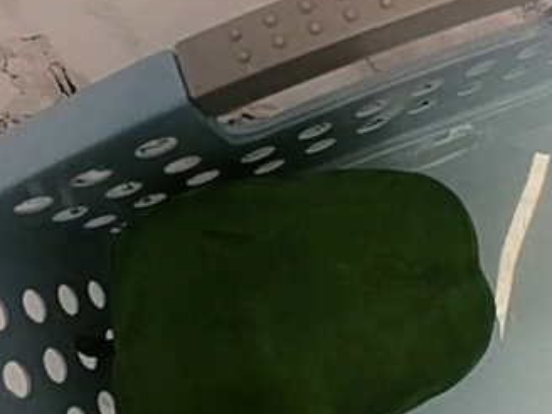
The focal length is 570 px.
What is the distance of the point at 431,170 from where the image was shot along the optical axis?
0.545ft

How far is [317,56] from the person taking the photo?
0.09 m

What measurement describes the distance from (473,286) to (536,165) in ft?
0.21

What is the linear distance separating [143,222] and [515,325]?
0.11 meters

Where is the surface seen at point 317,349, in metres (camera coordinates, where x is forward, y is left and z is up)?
(0.109, -0.008, -0.028)

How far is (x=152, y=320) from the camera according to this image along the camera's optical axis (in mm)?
109

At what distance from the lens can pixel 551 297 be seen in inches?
6.24

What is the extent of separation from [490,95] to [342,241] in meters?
0.08

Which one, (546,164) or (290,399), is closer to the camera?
(290,399)

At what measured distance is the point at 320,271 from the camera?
112 mm

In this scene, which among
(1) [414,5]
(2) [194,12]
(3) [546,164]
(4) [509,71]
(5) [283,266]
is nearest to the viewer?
(1) [414,5]

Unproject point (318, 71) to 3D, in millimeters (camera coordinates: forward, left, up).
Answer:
(100, -8, 24)

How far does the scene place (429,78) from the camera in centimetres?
12.6

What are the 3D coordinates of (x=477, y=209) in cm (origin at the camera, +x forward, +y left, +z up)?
(16.4, -6.0, -0.1)

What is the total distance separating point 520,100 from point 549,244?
46mm

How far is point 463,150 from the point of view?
165 millimetres

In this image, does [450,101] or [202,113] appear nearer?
[202,113]

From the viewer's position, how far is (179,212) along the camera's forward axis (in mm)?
114

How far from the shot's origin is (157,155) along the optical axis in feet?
0.36

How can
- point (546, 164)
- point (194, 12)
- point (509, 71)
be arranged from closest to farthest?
point (509, 71) < point (546, 164) < point (194, 12)

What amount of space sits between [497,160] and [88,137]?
12.1 cm

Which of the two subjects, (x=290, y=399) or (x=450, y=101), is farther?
(x=450, y=101)
